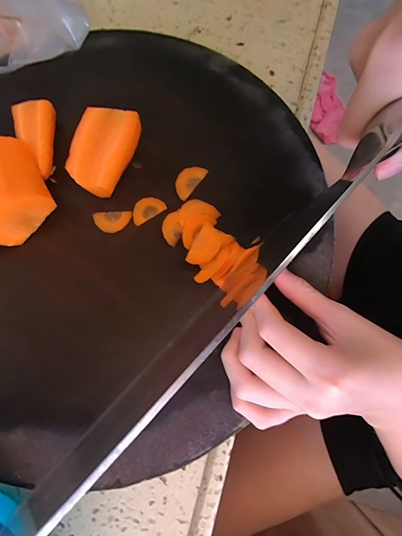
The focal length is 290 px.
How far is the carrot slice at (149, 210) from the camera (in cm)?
21.1
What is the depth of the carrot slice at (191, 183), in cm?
21.5
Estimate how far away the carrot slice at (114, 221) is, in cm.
20.9
